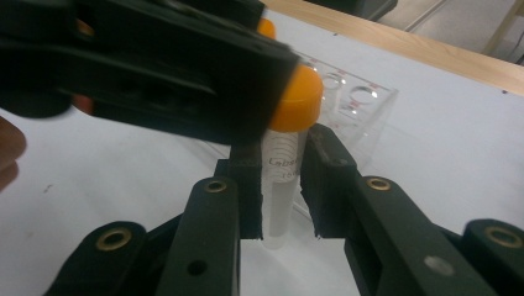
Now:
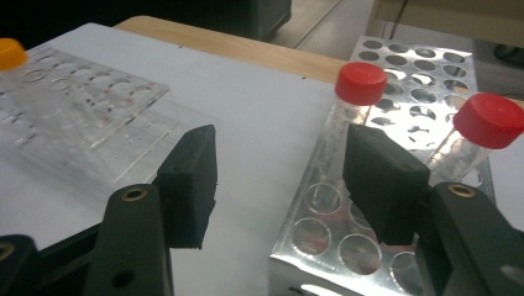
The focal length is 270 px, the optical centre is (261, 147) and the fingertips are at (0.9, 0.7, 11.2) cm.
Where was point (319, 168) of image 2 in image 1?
out of view
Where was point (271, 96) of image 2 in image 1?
[463, 111]
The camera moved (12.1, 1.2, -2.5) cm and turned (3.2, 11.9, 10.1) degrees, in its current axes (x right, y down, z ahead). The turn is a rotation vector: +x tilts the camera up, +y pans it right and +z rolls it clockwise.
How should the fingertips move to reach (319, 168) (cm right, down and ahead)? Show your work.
Same point in image 1: out of view, so can't triangulate
Estimated depth: about 16.0 cm
Right of the camera = (x - centre x) * depth / focal length = (319 - 261) * 16.0 / 270 = 3.4 cm
Down from the camera = (y - centre y) * depth / focal length = (168 - 147) * 16.0 / 270 = 1.2 cm
Offset = (right, down, depth) - fingertips = (3.4, 1.2, 16.0) - (0.9, 0.7, 11.2) = (2.5, 0.5, 4.8) cm
Between the fingers? no
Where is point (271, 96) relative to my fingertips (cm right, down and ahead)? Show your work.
Same point in image 1: (463, 111)
Lens distortion: small
Without the rotation = (463, 111) rotated by (-3.2, -11.9, -10.1) degrees = (379, 103)
Parallax in x = 379 - 271 = 108 px
Pixels from centre = 379 - 261 = 118 px
Depth = (focal length * move right - pixels from centre * move ahead) / parallax = (270 * 12.1 - 118 * (-2.5)) / 108 = (3267 - (-295)) / 108 = 3562 / 108 = 33.0 cm
Right of the camera = (x - centre x) * depth / focal length = (271 - 261) * 33.0 / 270 = 1.2 cm
Down from the camera = (y - centre y) * depth / focal length = (96 - 147) * 33.0 / 270 = -6.2 cm
Offset = (right, down, depth) - fingertips = (1.2, -6.2, 33.0) - (0.9, 0.7, 11.2) = (0.3, -6.9, 21.8) cm
Between the fingers? no
